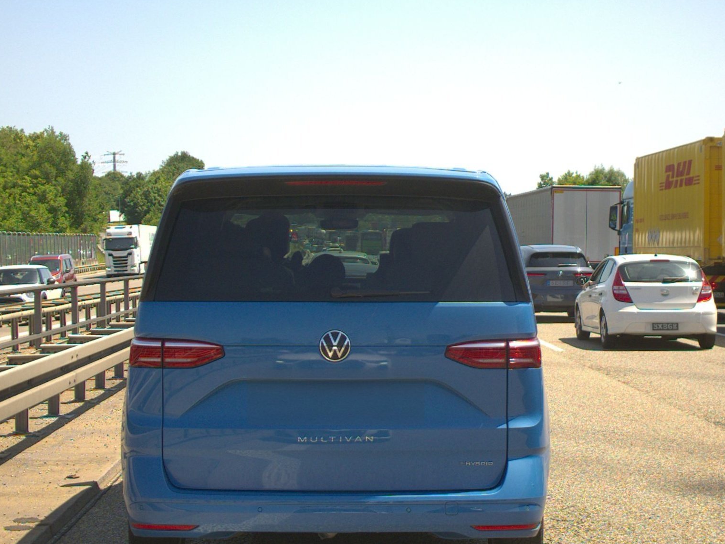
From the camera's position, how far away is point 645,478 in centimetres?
1093

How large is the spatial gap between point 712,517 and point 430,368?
333cm

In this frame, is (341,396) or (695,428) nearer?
(341,396)

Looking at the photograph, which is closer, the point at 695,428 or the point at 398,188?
the point at 398,188

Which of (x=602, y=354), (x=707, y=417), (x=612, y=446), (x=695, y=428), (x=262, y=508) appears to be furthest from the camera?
(x=602, y=354)

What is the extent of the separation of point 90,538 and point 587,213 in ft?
171

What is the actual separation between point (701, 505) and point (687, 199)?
28872 mm

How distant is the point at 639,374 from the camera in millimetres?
20082

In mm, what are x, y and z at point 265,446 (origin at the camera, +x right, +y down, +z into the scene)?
(-400, 718, 6772)

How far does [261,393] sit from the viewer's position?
6848 millimetres

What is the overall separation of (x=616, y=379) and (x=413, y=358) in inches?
510

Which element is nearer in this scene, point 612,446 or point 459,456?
point 459,456

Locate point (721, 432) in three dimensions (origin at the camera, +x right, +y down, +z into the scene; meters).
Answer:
(3.00, 1.32, 13.65)

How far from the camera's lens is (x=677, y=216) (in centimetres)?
3912

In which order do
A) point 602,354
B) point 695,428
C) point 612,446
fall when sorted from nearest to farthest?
point 612,446 < point 695,428 < point 602,354

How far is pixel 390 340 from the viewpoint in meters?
6.79

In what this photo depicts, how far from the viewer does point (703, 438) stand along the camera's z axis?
13.2m

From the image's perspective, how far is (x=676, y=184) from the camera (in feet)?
129

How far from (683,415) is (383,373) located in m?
8.81

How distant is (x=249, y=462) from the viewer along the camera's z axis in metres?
6.82

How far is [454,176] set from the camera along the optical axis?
730cm

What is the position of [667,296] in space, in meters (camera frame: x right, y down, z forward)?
(4.68, 0.37, 25.06)

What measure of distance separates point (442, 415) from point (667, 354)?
58.0 feet
